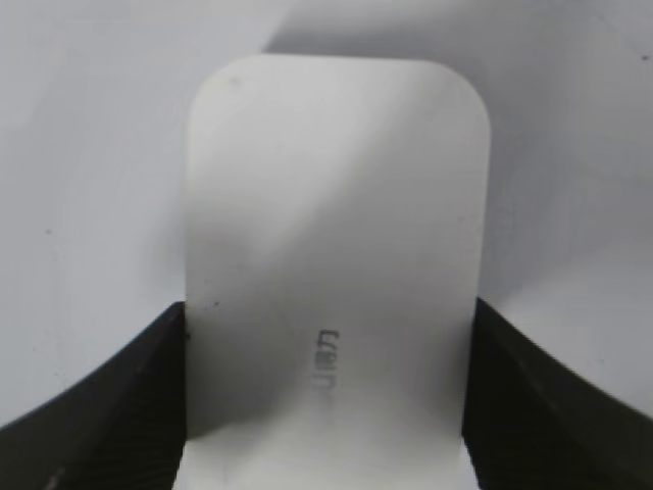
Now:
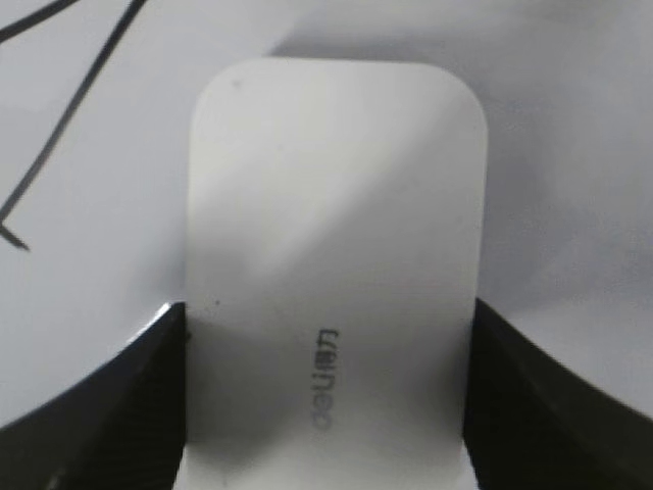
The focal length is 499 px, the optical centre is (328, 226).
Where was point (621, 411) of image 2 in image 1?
on the gripper
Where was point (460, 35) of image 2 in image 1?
out of view
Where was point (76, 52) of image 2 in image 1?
out of view
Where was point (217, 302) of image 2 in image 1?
moved
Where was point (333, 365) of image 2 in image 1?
moved
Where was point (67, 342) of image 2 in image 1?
out of view
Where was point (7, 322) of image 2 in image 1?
out of view
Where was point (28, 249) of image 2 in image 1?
out of view
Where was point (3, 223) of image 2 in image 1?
out of view
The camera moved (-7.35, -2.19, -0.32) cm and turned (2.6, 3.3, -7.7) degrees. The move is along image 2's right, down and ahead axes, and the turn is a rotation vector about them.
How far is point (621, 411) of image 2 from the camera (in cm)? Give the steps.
Same point in image 1: it moves with the camera, so can't triangulate
Depth by eye ≈ 7.3 cm
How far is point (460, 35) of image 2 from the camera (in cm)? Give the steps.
Same point in image 1: out of view, so can't triangulate
Depth by eye ≈ 14.6 cm
